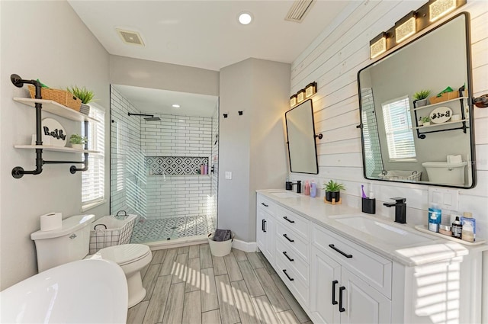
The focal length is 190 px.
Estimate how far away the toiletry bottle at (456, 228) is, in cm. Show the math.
Endpoints: (456, 215), (456, 238)
True span ≈ 11.6 cm
Span in the image = 238 − 215 = 23 px
Distance = focal length × true span / span in the image = 190 × 11.6 / 23 = 95.8 cm
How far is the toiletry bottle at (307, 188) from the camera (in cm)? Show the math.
Endpoints: (307, 180), (307, 195)
True span ≈ 19.6 cm
Span in the image = 195 − 180 = 15 px
Distance = focal length × true span / span in the image = 190 × 19.6 / 15 = 248.3 cm
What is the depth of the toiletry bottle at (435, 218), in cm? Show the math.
Endpoints: (435, 204), (434, 232)
True span ≈ 16.0 cm
Span in the image = √((435 − 434)² + (232 − 204)²) = 28 px
Distance = focal length × true span / span in the image = 190 × 16.0 / 28 = 108.6 cm
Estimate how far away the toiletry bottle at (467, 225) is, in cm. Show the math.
Endpoints: (468, 212), (468, 241)
True span ≈ 14.8 cm
Span in the image = 241 − 212 = 29 px
Distance = focal length × true span / span in the image = 190 × 14.8 / 29 = 97.0 cm
